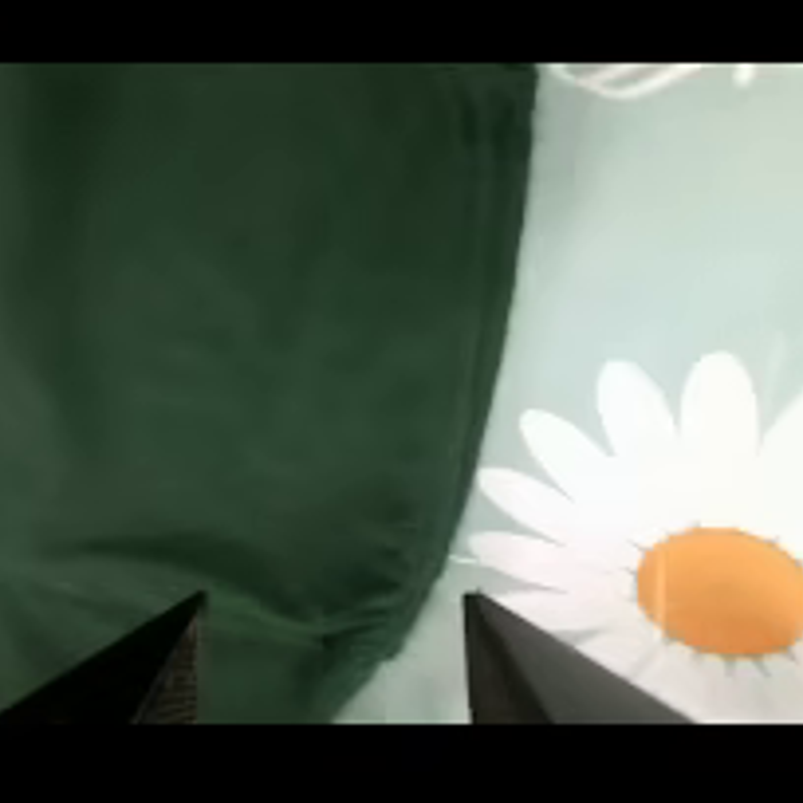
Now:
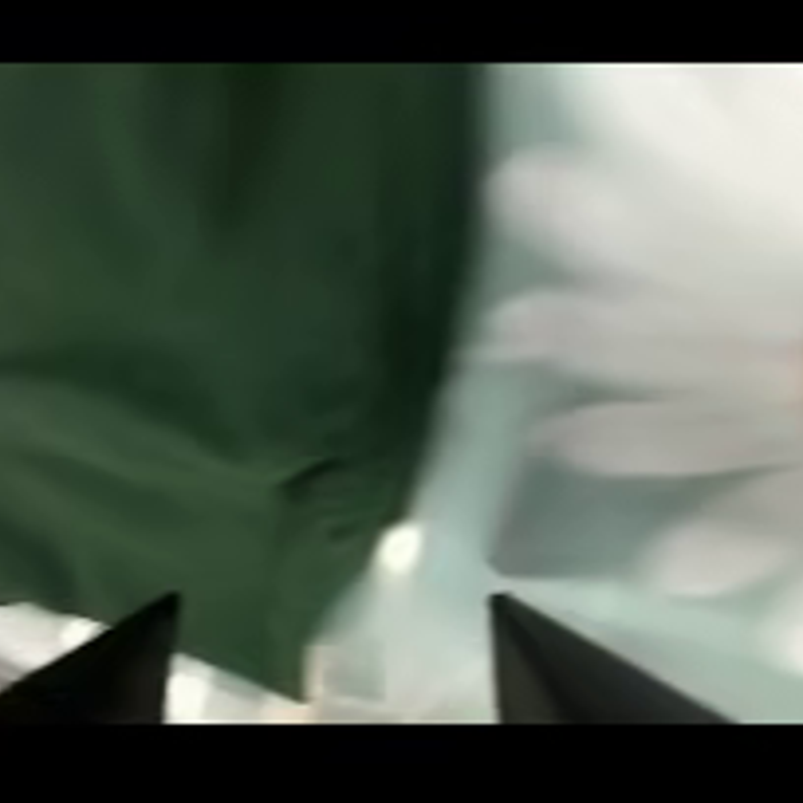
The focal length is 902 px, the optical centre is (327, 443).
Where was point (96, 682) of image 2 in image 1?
on the gripper
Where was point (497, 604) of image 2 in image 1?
on the gripper
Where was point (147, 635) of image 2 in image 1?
on the gripper
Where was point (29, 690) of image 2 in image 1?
on the gripper
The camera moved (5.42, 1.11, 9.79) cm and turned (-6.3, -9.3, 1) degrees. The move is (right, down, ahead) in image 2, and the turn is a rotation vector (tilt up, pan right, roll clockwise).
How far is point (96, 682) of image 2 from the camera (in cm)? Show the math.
Same point in image 1: it moves with the camera, so can't triangulate
Depth ≈ 14.5 cm
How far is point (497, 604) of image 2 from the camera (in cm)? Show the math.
Same point in image 1: it moves with the camera, so can't triangulate
Depth ≈ 18.8 cm
